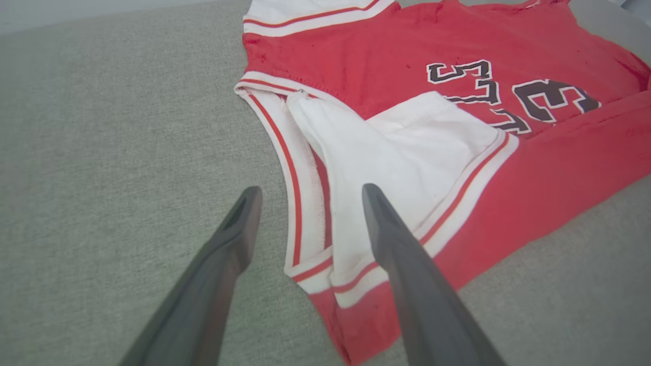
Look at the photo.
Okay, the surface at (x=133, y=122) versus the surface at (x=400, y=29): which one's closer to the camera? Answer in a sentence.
The closer one is the surface at (x=133, y=122).
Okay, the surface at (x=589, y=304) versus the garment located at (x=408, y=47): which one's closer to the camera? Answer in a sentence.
The closer one is the surface at (x=589, y=304).
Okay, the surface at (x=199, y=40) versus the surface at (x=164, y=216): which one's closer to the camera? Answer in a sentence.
The closer one is the surface at (x=164, y=216).
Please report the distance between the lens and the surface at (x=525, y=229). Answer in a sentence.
The surface at (x=525, y=229) sits about 16.3 cm away.
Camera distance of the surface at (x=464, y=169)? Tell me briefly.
Around 16.2 cm.
